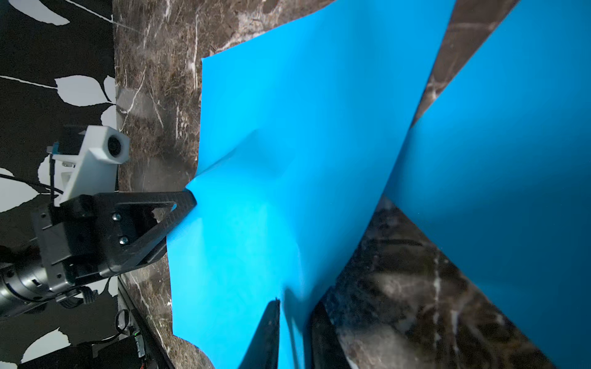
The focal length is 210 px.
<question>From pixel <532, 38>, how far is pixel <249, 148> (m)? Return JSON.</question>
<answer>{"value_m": 0.129}</answer>
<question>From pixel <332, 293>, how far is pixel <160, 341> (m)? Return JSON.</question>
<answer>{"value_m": 0.362}</answer>
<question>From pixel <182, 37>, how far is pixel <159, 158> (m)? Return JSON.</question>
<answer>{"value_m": 0.159}</answer>
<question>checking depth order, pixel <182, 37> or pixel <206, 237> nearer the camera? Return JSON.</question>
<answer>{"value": "pixel <206, 237>"}</answer>
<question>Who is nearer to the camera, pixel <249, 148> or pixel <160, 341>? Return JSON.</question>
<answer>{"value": "pixel <249, 148>"}</answer>
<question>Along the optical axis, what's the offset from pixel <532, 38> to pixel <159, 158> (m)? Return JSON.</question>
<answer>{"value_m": 0.249}</answer>
